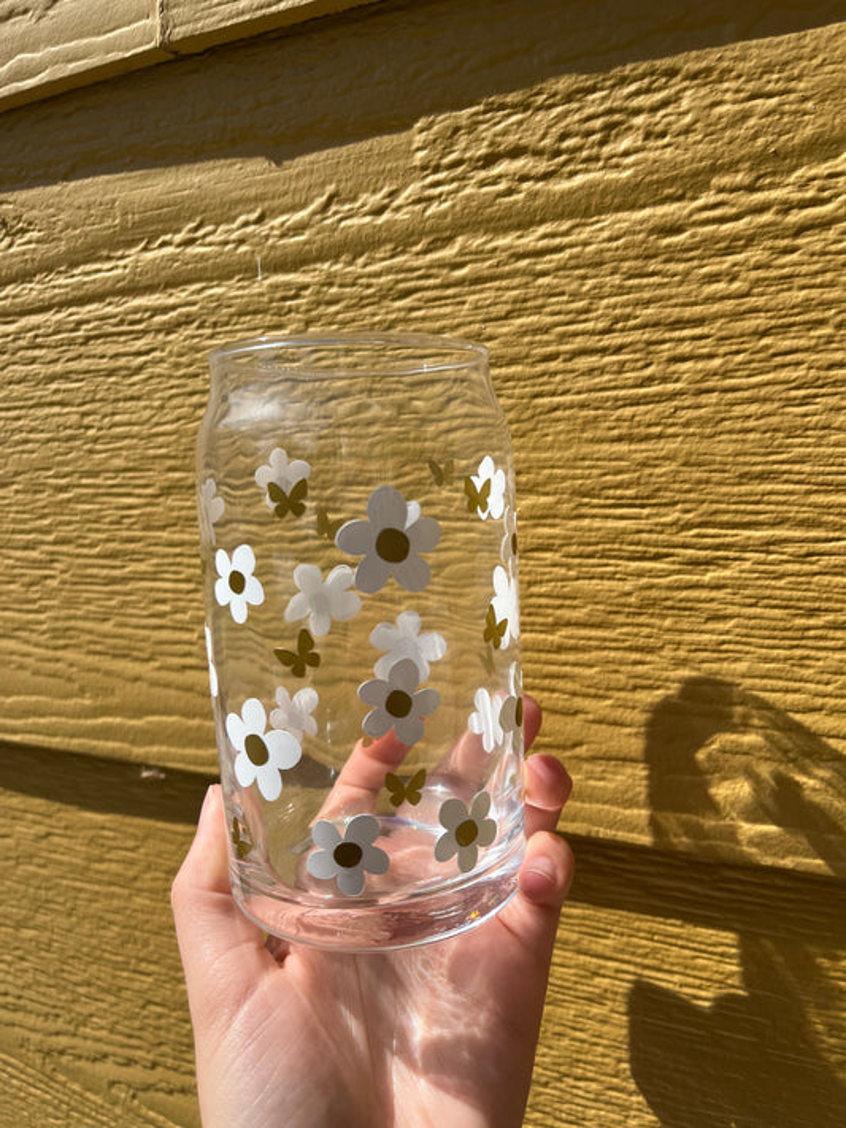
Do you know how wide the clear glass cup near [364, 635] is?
2.7 in
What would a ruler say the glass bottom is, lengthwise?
2.3 in
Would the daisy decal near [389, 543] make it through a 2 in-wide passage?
yes
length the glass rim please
2.4 in
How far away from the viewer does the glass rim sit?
12.3 in
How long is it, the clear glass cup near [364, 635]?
5.4 in
